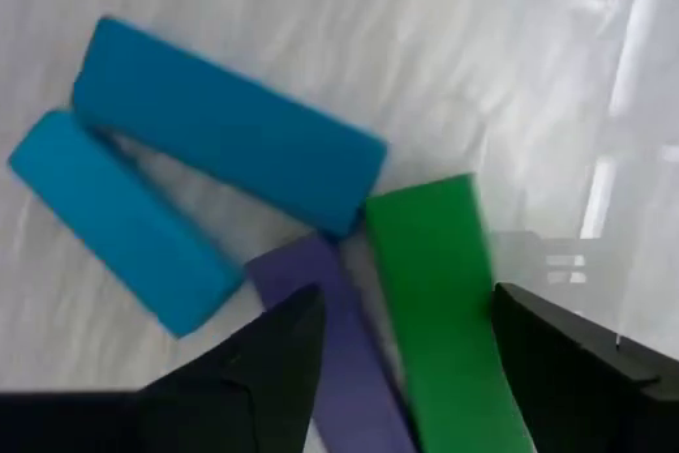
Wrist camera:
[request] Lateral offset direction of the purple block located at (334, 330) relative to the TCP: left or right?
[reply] That's left.
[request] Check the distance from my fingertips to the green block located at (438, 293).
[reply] Around 1.0 cm to the green block located at (438, 293).
